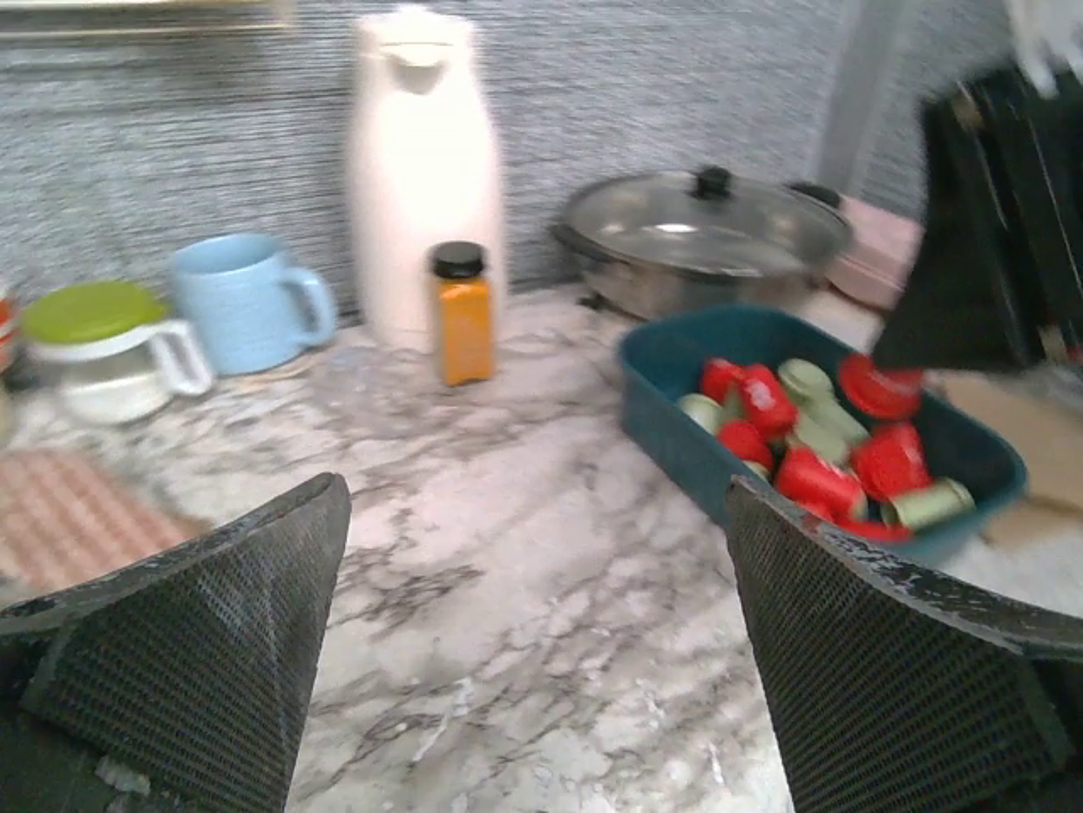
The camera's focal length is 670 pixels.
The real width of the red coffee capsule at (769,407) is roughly 2.8 centimetres.
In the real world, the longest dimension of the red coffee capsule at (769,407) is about 4.6 centimetres.
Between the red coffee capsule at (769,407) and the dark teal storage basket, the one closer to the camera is the red coffee capsule.
